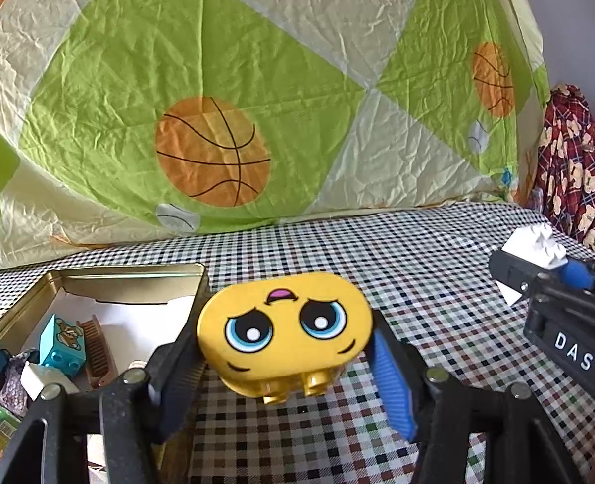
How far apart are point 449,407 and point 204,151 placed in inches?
15.54

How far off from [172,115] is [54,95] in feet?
0.617

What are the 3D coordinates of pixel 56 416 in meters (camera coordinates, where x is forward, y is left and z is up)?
(0.049, 0.061, -0.045)

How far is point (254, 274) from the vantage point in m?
0.352

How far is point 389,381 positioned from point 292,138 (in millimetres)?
375

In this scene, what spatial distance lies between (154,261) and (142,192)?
3.95 inches

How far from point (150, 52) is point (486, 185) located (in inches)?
25.07

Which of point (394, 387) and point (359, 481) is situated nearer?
point (394, 387)

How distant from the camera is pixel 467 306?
267mm

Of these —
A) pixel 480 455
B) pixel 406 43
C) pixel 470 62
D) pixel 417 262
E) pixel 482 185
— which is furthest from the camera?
pixel 482 185

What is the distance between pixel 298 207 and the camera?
1.503ft

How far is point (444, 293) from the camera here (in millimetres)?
293

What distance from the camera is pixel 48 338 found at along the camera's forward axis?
170mm

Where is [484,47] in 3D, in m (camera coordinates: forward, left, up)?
(0.425, -0.378, 0.383)

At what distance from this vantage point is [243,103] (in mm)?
370

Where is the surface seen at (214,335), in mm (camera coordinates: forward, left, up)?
(97, 28, -32)

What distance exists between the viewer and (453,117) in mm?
462

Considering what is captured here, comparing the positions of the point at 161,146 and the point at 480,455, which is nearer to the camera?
the point at 480,455

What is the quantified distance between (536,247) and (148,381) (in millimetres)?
191

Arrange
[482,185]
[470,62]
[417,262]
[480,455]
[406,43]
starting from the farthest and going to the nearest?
[482,185] > [470,62] > [406,43] > [417,262] > [480,455]

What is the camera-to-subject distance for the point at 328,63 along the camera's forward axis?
378mm

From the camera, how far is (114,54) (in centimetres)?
28.7

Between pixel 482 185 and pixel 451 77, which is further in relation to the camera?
pixel 482 185
